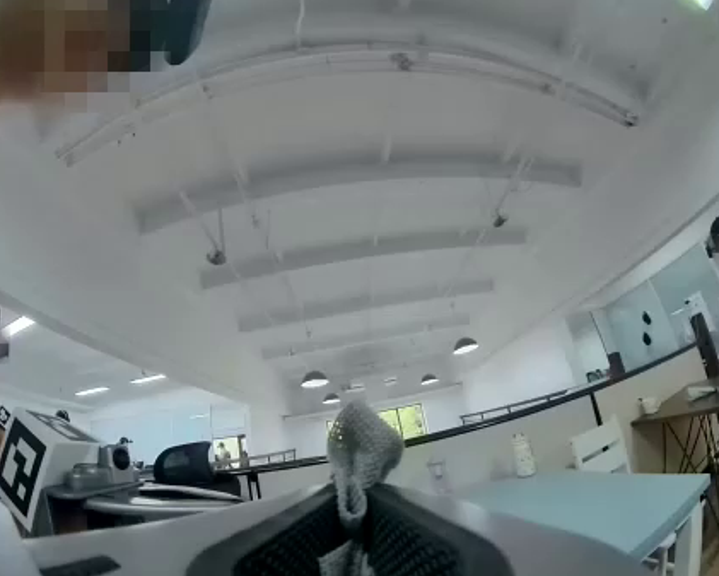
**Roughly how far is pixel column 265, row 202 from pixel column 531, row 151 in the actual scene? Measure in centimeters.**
311.9 centimeters

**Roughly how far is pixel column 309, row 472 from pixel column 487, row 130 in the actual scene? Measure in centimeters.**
341.0 centimeters

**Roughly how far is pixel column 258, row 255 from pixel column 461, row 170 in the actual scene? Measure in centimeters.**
281.3 centimeters

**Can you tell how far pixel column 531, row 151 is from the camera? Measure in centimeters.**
269.2 centimeters

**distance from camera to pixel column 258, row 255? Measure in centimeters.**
355.4 centimeters

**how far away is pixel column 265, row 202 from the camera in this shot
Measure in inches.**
112.0 inches

